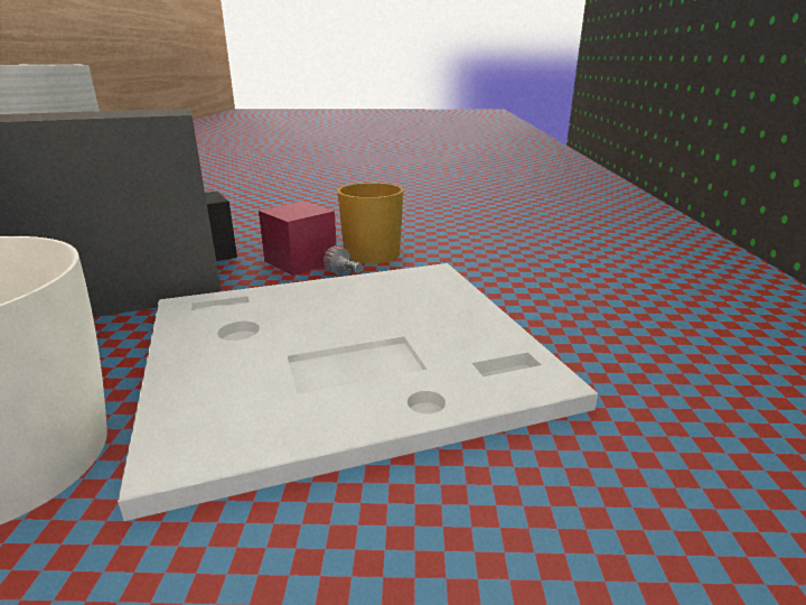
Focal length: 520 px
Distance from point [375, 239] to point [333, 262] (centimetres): 3.9
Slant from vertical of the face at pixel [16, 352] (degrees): 3
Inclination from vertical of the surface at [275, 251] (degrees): 0
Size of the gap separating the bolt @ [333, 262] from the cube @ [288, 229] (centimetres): 1.3
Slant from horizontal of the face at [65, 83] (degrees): 90
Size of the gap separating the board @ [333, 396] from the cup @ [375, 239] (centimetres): 3.8
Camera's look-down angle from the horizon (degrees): 25
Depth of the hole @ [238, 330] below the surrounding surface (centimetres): 0.6
